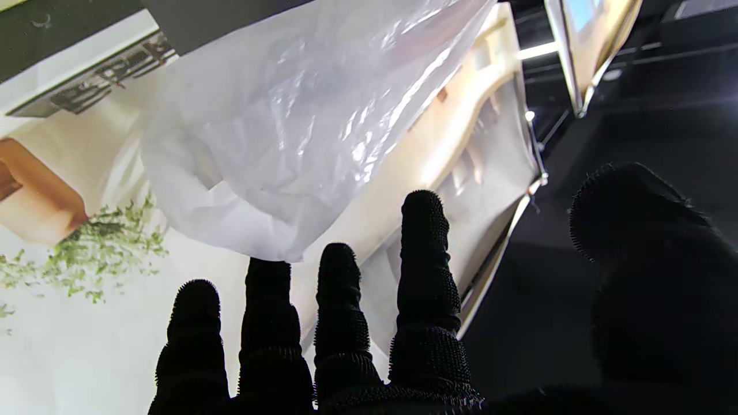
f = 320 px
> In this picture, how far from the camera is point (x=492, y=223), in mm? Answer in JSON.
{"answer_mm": 1025}
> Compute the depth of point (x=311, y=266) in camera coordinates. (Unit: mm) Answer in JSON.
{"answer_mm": 621}
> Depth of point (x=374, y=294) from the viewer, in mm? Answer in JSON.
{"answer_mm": 839}
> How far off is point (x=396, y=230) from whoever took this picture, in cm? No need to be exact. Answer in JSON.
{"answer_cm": 82}
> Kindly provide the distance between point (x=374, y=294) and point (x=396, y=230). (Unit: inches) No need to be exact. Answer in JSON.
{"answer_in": 7}
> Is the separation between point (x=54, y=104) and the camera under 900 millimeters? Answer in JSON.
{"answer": true}
